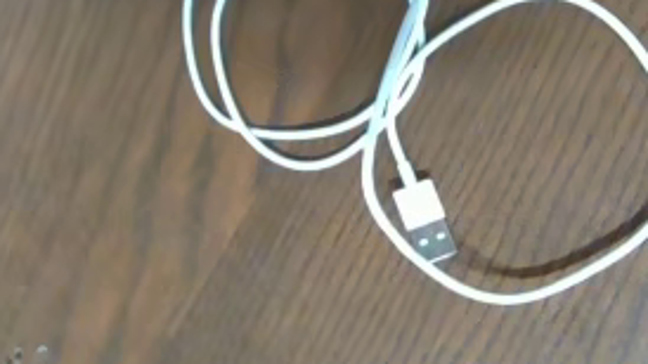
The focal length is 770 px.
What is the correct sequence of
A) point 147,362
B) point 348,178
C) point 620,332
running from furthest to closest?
point 147,362
point 348,178
point 620,332

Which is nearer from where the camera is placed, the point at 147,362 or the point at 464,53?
the point at 464,53

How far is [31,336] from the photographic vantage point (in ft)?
1.019

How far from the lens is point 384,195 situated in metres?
0.265

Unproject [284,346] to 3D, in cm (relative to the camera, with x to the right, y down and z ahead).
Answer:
(-1.4, 5.7, 27.7)

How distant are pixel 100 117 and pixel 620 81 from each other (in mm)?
192

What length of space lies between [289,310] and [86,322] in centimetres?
8.5

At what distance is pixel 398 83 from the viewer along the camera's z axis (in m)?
0.260

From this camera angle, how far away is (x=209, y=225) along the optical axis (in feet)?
0.939

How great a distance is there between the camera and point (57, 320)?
0.307 meters

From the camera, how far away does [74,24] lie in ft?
1.006

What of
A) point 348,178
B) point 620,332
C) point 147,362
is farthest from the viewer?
point 147,362

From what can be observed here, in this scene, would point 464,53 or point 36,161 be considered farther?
point 36,161

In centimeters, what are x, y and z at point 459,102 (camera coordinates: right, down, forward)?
(4.5, -2.7, 25.7)

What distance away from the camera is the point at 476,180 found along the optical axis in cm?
25.6

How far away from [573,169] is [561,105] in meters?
0.021

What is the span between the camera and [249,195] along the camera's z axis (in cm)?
28.1

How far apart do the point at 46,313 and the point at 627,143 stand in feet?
0.740

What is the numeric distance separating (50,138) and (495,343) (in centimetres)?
18.8

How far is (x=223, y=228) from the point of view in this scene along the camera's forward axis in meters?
0.284

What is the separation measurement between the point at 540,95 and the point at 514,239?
4.7 cm

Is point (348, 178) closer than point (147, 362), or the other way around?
point (348, 178)

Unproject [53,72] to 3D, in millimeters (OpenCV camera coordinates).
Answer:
(-111, -45, 309)
